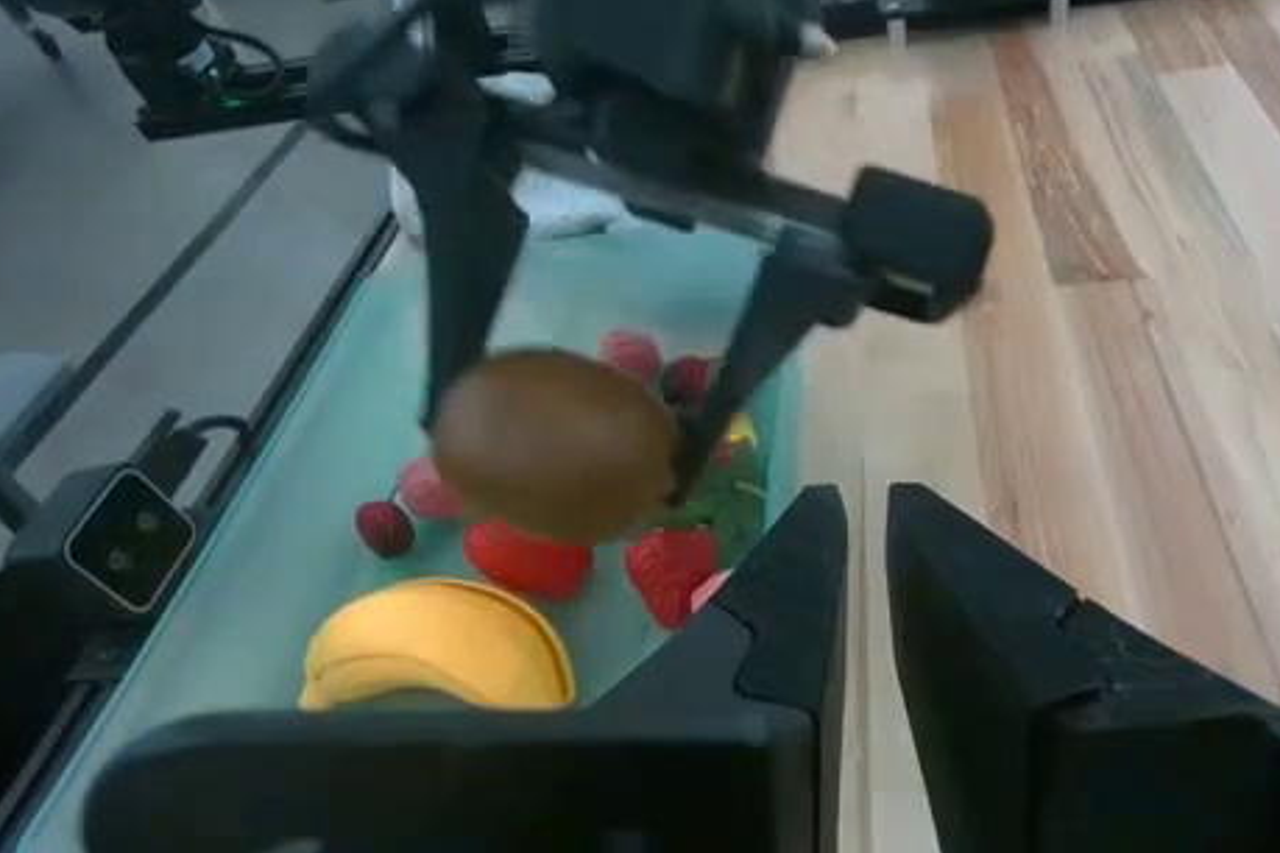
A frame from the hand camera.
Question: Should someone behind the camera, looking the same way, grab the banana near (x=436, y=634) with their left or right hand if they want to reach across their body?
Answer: right

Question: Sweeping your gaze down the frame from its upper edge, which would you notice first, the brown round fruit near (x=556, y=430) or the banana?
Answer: the brown round fruit

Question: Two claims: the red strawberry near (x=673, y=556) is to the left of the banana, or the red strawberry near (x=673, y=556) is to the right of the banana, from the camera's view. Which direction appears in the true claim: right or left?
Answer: right

